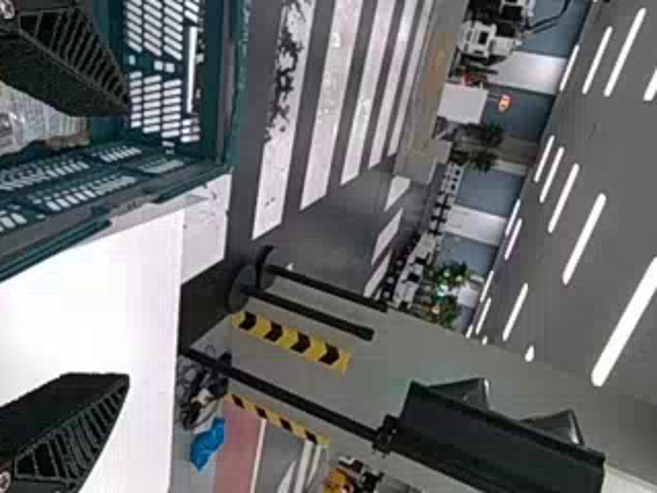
Q1. Need the farther of pixel (x=649, y=179) and pixel (x=631, y=401) from the camera.
A) pixel (x=631, y=401)
B) pixel (x=649, y=179)
A1. B

Q2. Tell me the distance between the camera and pixel (x=263, y=366).
A) 292 centimetres
B) 620 centimetres
A2. A

Q3. distance camera pixel (x=380, y=356)
A) 282 centimetres
B) 200 centimetres
A3. A

